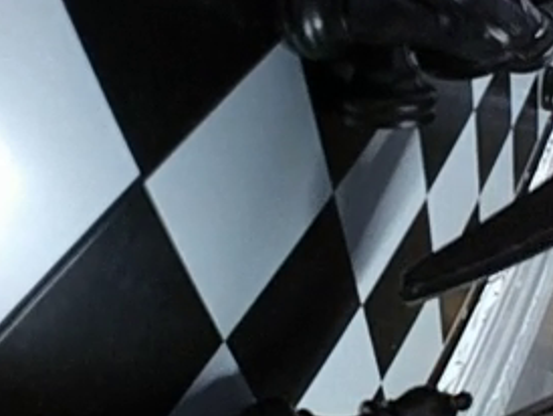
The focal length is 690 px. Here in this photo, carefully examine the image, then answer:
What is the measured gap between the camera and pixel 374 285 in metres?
0.137

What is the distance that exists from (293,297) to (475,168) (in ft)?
0.285

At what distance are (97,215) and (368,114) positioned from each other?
0.146 ft

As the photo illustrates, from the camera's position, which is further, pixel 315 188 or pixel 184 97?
pixel 315 188

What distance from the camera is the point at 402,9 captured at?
0.079m

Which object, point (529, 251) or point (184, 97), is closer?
point (184, 97)

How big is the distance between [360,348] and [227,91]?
0.242 ft

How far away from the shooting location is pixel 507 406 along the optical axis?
16.40 inches

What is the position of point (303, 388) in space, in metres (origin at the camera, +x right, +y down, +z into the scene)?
(0.005, 0.033, 0.121)

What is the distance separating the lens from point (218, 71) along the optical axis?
0.080 m

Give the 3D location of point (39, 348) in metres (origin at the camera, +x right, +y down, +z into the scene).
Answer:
(-0.024, 0.015, 0.068)

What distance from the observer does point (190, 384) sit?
92 millimetres

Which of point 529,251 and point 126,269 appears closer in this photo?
point 126,269

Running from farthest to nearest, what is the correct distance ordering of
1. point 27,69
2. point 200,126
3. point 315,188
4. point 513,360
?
point 513,360, point 315,188, point 200,126, point 27,69

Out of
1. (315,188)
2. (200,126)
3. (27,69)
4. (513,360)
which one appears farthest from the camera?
(513,360)

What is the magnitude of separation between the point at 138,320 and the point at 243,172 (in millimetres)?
24

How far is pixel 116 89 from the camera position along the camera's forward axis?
6.8 cm

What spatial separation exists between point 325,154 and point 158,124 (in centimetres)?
3.9

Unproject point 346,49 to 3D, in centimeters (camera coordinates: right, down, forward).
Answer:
(0.9, -2.1, 9.0)

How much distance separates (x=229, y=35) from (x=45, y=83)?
0.089 feet

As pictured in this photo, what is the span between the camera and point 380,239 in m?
0.134

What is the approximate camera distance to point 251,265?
97 millimetres

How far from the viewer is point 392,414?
10.3 centimetres
